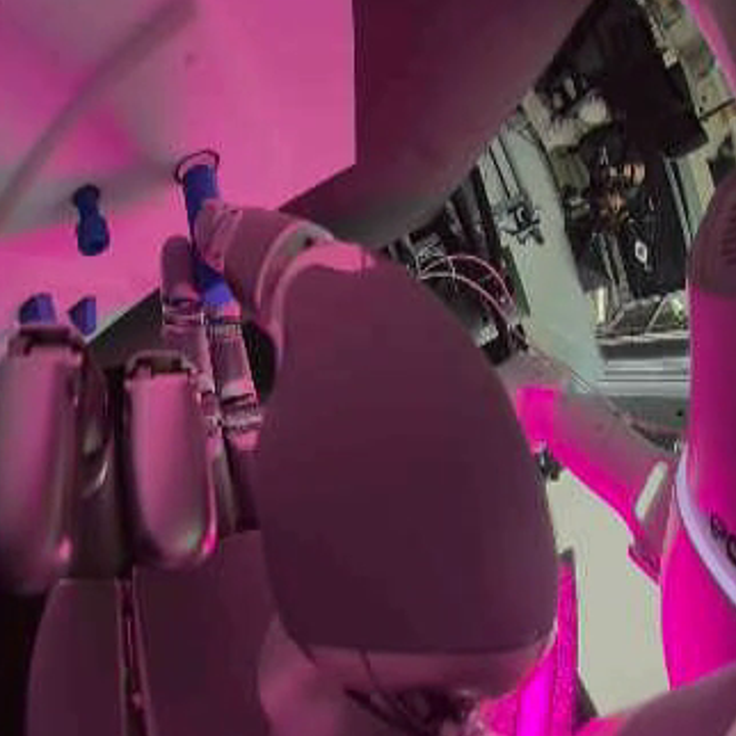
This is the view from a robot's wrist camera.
Not the pixel distance, the real one: how far is the spot at column 154, row 158 from the spot at column 458, row 110 (cm)? Use a full sentence.
Between the spot at column 154, row 158 and the spot at column 458, row 110, the distance is 22.6 cm.
Not the pixel distance, the real one: how far is the spot at column 241, row 152 from the spot at column 357, row 35 (cm)? Use a full sentence.
Between the spot at column 241, row 152 and the spot at column 357, row 35, the distance is 7.1 cm.
Not the pixel distance, the real one: how far is the spot at column 380, row 17 from the spot at column 58, row 248 (cm)? Use a full sentence.
Between the spot at column 380, row 17 and the spot at column 58, row 248, the distance is 17.1 cm.
How do the spot at column 58, row 248 and the spot at column 458, row 110 compare, which is closer to the camera? Use a full sentence.
Of the spot at column 58, row 248 and the spot at column 458, row 110, the one in front from the camera's view is the spot at column 58, row 248.
From the camera, how far is the spot at column 241, row 152 (cm)? Use a full sentence.
From the viewpoint of this photo, the spot at column 241, row 152 is 12.8 cm away.
